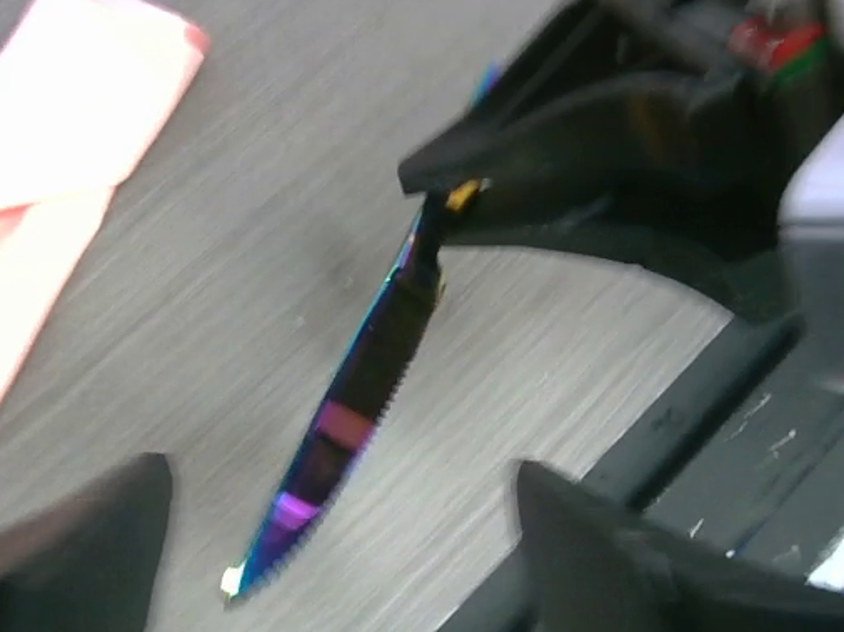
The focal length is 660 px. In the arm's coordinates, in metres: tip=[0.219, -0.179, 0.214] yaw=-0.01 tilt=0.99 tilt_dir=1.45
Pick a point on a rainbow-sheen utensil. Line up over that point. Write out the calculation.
Rainbow-sheen utensil: at (354, 402)
Spot straight below the gripper: (329, 467)
Gap right in the image: about 0.008 m
Gap up in the image: about 0.018 m
Image right, in the arm's axes = (cos(yaw), sin(yaw)) = (cos(-0.01), sin(-0.01)) = (1.000, -0.010)
Image up, in the arm's axes = (-sin(yaw), cos(yaw)) = (0.010, 1.000)
Move = gap right * image right + gap up * image up = 0.008 * (1.000, -0.010) + 0.018 * (0.010, 1.000) = (0.008, 0.018) m
Target = tip + move = (0.219, -0.179) + (0.008, 0.018) = (0.227, -0.161) m
Distance to move = sqrt(0.008^2 + 0.018^2) = 0.01970 m
Lined up before the move (within 0.02 m)? 0.01970 < 0.02, so yes
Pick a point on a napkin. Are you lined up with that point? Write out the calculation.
Napkin: at (95, 67)
Spot straight below the gripper: (329, 467)
Gap right in the image: about -0.096 m
Gap up in the image: about 0.192 m
Image right, in the arm's axes = (cos(yaw), sin(yaw)) = (cos(-0.01), sin(-0.01)) = (1.000, -0.010)
Image up, in the arm's axes = (-sin(yaw), cos(yaw)) = (0.010, 1.000)
Move = gap right * image right + gap up * image up = -0.096 * (1.000, -0.010) + 0.192 * (0.010, 1.000) = (-0.094, 0.193) m
Target = tip + move = (0.219, -0.179) + (-0.094, 0.193) = (0.125, 0.014) m
Distance to move = sqrt((-0.094)^2 + 0.193^2) = 0.215 m
Lined up (within 0.02 m)? 0.215 >= 0.02, so no
